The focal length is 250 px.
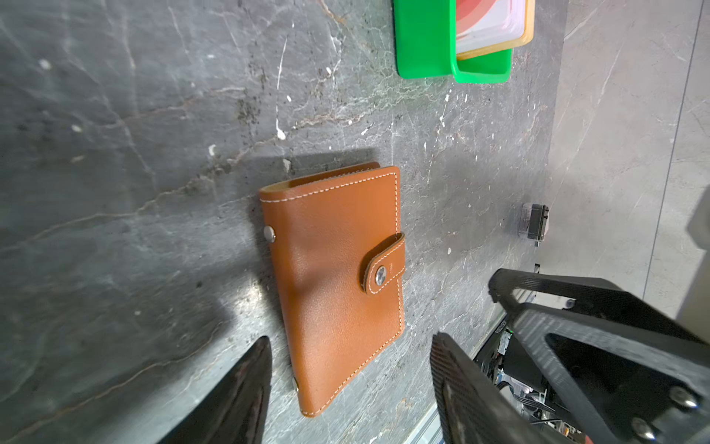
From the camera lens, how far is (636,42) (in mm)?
476

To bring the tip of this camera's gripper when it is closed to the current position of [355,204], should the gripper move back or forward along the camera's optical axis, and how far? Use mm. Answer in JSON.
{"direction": "forward", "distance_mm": 25}

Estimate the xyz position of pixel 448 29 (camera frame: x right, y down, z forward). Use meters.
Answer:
(0.045, -0.081, 0.120)

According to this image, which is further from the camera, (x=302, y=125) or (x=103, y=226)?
(x=302, y=125)

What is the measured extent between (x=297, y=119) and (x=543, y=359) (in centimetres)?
16.5

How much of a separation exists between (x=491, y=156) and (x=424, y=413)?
0.27 metres

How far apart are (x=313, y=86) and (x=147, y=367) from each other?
0.12m

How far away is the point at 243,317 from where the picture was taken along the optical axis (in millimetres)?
107

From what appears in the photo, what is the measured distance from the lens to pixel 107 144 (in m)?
0.07

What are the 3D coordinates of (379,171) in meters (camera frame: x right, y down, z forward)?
(0.013, -0.019, 0.129)

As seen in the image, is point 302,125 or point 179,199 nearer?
point 179,199

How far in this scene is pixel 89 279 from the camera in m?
0.07

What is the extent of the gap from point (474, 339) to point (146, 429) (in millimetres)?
349

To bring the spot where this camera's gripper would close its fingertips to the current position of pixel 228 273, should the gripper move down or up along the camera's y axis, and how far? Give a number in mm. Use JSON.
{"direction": "up", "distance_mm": 27}

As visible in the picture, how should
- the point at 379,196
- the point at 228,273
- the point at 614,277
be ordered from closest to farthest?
the point at 228,273
the point at 379,196
the point at 614,277

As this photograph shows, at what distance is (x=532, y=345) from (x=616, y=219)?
602 millimetres

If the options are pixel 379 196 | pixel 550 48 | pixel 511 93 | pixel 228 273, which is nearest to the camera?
pixel 228 273

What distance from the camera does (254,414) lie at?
0.261 feet

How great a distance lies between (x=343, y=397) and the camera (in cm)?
15.9

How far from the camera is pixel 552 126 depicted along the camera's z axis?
0.53 metres

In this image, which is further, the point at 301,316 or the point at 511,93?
the point at 511,93

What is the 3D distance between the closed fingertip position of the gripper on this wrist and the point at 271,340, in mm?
46

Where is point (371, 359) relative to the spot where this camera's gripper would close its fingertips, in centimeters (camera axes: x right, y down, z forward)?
(1.1, 3.0, 5.0)

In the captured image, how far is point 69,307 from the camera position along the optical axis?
0.233ft

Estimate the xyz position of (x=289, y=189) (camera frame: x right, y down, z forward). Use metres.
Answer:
(-0.025, -0.008, 0.095)

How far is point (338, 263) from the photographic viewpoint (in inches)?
4.56

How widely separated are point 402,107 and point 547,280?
5.45 inches
